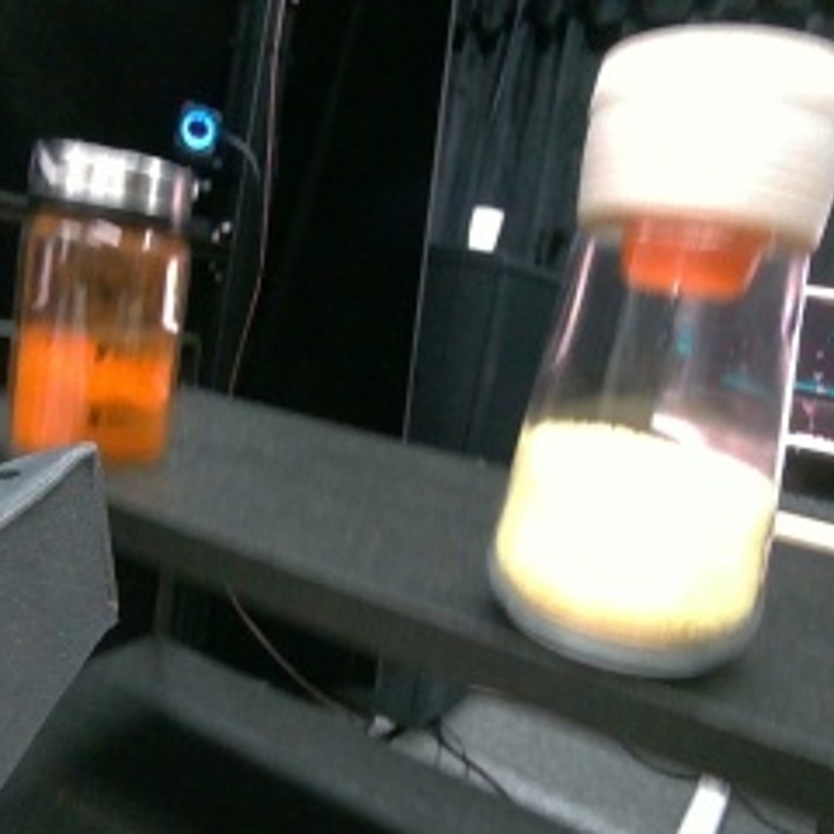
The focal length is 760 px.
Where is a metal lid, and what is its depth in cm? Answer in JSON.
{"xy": [109, 178], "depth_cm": 23.4}
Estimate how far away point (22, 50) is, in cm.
110.3
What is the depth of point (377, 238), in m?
1.402
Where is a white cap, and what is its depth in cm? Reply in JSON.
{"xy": [721, 133], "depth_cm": 15.3}
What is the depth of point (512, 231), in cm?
247.6
